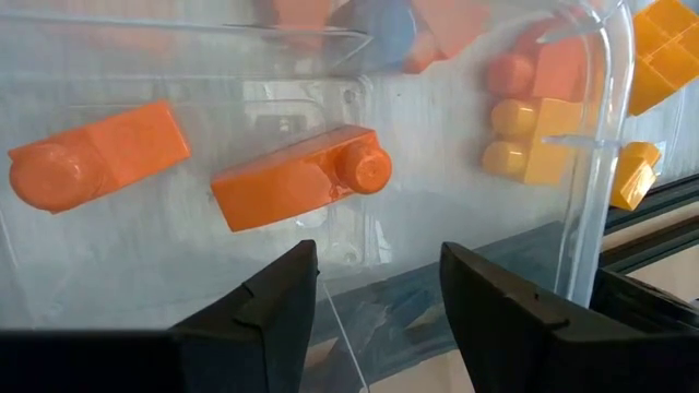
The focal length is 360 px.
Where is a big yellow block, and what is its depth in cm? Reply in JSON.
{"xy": [520, 158], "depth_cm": 26.2}
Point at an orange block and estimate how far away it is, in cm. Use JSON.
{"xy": [335, 165], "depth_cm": 19.2}
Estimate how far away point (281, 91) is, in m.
0.22
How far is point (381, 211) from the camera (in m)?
0.27
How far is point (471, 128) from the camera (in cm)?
27.4
